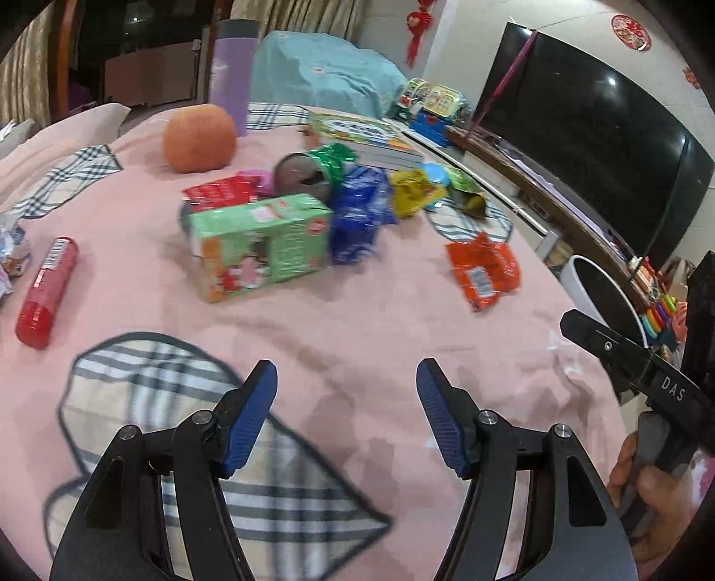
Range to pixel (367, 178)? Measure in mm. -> The camera is 223 mm from pixel (367, 178).
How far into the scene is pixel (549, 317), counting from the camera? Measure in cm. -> 23.4 cm, roughly.
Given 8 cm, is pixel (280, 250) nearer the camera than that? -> no
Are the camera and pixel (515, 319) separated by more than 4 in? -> yes
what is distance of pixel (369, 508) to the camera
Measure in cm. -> Estimated at 10.2 cm.
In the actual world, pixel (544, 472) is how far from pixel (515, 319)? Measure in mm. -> My estimate is 197 mm.
